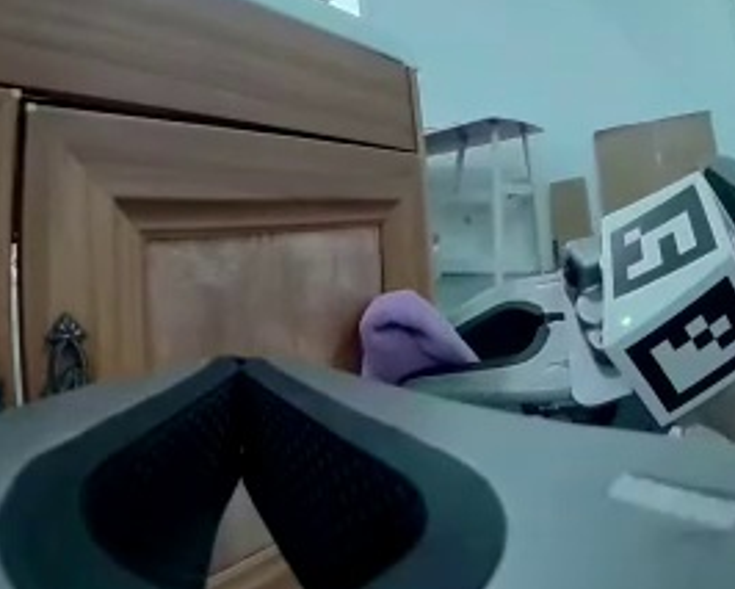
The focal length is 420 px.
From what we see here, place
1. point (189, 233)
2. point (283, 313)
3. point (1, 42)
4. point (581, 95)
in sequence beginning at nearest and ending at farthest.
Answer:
point (1, 42), point (189, 233), point (283, 313), point (581, 95)

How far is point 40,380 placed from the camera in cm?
12.8

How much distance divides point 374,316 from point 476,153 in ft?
8.151

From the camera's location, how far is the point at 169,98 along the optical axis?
0.156 metres

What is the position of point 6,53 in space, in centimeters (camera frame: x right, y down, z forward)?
(-12.9, -8.1, 9.6)

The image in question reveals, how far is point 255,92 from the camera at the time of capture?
0.644ft

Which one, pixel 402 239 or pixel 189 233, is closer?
pixel 189 233

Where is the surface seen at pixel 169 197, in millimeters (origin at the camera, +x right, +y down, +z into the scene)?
(-84, -39, 163)

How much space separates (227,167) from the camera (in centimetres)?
18.6

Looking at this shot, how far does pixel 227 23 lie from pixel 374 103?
0.133 m

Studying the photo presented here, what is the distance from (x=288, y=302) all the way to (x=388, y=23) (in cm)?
327.7

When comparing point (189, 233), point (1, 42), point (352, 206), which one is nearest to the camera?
point (1, 42)

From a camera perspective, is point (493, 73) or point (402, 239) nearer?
point (402, 239)

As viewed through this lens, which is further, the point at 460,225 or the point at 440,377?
the point at 460,225

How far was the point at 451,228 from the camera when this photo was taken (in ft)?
8.853

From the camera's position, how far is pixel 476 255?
103.62 inches

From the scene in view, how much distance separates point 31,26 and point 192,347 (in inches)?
6.25

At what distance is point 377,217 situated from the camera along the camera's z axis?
29.1 centimetres

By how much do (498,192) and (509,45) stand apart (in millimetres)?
1052

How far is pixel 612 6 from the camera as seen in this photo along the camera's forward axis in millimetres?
1987

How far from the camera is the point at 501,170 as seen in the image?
2.385 metres

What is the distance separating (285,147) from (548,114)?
261.5cm

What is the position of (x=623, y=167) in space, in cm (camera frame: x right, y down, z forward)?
(143.3, -59.6, 220.0)
